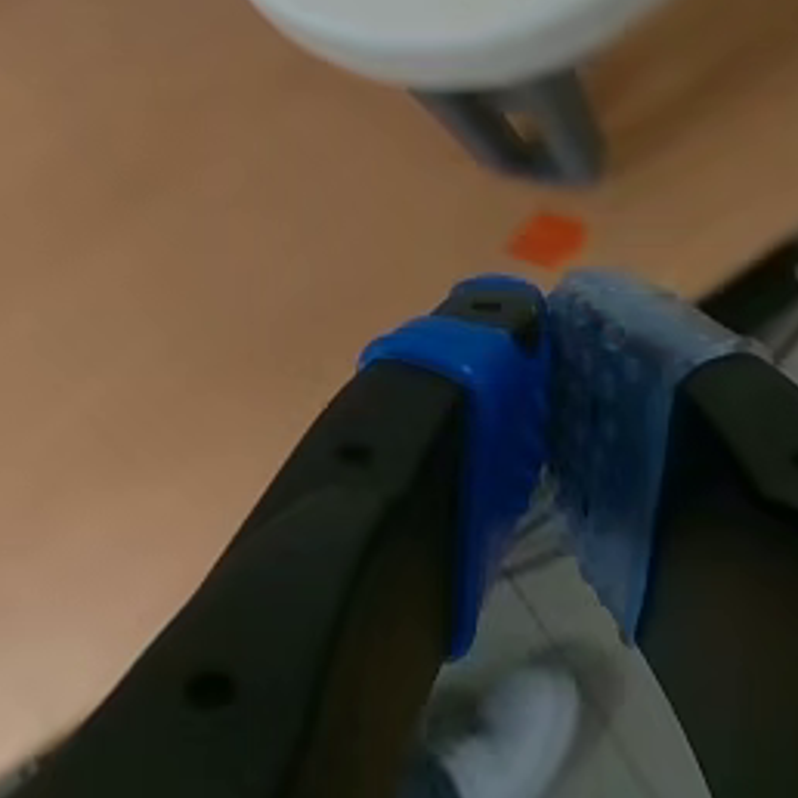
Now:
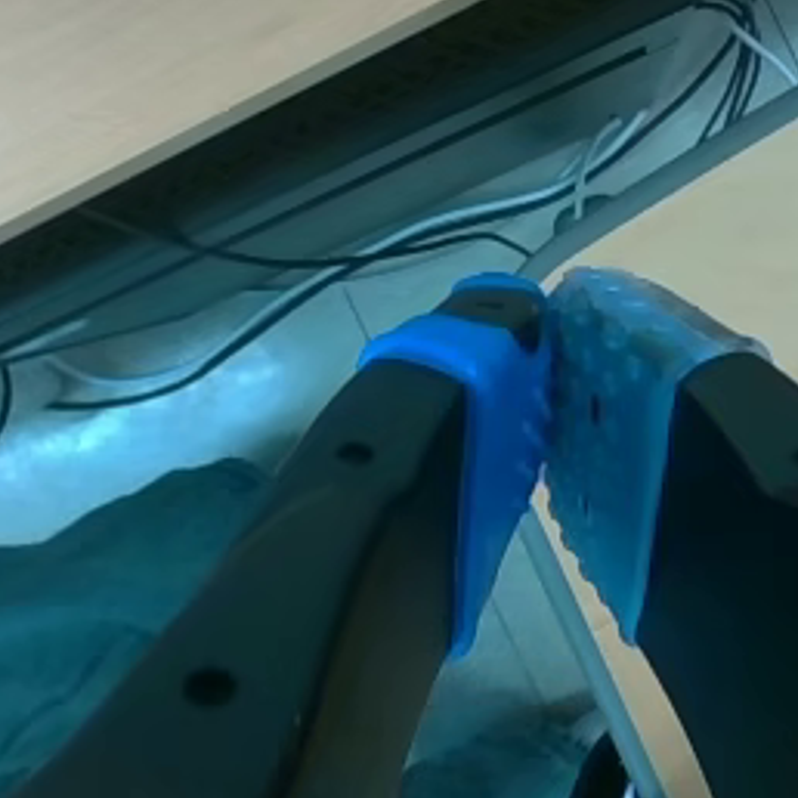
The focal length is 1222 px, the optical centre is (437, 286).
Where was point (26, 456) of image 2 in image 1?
hidden
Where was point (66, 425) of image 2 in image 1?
hidden
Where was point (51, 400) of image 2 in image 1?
hidden
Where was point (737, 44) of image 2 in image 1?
out of view
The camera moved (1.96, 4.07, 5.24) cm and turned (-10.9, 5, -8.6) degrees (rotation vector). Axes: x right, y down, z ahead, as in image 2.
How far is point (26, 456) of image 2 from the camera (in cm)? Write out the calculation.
Same point in image 1: hidden, so can't triangulate
Depth by eye ~ 121.5 cm
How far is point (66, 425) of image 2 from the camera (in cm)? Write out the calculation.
Same point in image 1: hidden, so can't triangulate
Depth by eye ~ 120.7 cm
